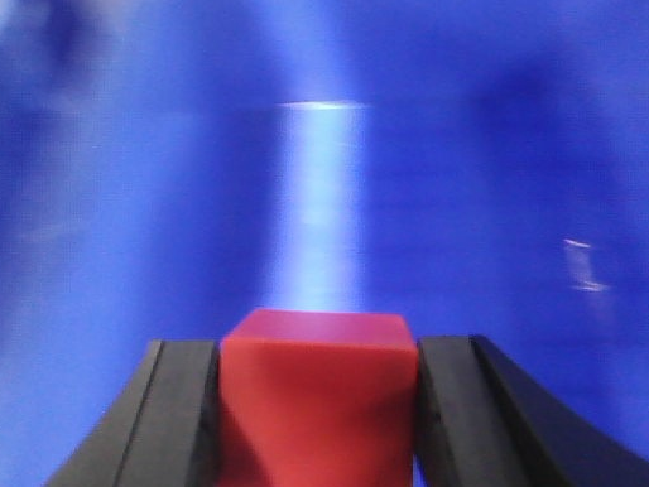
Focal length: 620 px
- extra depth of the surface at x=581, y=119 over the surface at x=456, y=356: 34 cm
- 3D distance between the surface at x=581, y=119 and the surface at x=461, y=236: 13 cm
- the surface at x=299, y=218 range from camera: 42 cm
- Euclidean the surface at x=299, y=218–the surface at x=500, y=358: 32 cm
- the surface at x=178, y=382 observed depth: 10 cm
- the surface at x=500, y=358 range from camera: 10 cm
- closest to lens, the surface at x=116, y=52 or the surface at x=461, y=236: the surface at x=116, y=52
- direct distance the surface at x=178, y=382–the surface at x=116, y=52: 27 cm
